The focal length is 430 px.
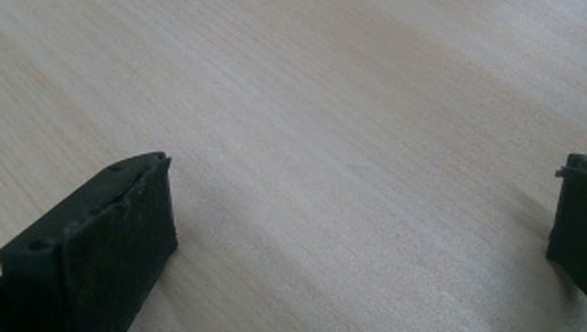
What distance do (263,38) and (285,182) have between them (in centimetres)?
4.7

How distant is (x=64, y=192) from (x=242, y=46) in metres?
0.061

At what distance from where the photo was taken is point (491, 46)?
122mm

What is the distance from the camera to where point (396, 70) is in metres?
0.120

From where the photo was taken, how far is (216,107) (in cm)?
11.8

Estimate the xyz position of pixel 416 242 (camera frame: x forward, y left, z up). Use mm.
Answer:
(100, -29, -18)

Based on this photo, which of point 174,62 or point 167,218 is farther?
point 174,62

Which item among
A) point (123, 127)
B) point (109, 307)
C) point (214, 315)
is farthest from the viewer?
point (123, 127)

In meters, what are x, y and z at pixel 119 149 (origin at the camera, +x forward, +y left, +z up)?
(0.114, 0.045, 0.005)

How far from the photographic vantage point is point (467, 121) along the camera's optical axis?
0.112 meters

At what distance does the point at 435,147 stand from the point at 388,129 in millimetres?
13

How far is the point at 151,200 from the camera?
0.258 feet

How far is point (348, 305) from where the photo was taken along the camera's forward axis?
0.313ft

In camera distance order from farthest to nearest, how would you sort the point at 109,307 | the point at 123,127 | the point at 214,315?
the point at 123,127, the point at 214,315, the point at 109,307

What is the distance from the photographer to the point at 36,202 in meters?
0.109

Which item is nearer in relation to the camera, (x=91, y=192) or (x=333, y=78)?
(x=91, y=192)

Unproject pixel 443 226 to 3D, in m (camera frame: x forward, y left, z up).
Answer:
(0.101, -0.036, -0.014)

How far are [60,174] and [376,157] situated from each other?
8.0 centimetres

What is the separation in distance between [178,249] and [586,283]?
3.30 inches

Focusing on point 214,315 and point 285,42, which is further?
point 285,42

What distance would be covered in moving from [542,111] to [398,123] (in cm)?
4.0

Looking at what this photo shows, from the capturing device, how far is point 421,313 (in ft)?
0.307

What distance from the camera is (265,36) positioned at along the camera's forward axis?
0.128m
